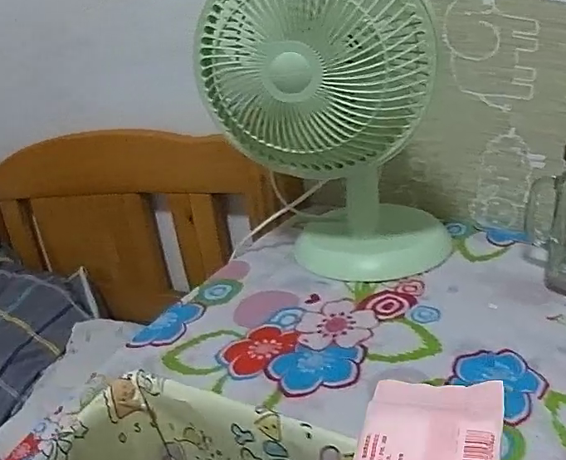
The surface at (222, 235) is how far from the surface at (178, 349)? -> about 38.5 cm
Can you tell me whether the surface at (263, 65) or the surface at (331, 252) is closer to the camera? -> the surface at (263, 65)
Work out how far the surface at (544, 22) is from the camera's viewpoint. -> about 48.3 cm
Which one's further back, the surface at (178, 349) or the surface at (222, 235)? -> the surface at (222, 235)
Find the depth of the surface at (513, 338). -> about 38.2 cm
